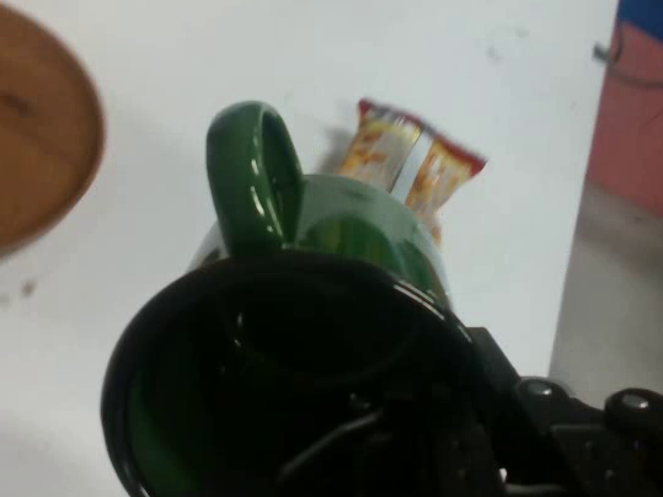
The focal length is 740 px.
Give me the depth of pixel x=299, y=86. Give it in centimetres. That's 45.2 cm.
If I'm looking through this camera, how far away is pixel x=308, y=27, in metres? 0.474 m from the camera.
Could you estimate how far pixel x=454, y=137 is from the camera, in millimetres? It's about 483 mm away.
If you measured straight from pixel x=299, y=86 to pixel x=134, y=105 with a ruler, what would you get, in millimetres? Around 102 mm.
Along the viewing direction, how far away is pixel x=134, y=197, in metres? Maybe 0.382 m.
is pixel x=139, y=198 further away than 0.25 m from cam Yes.
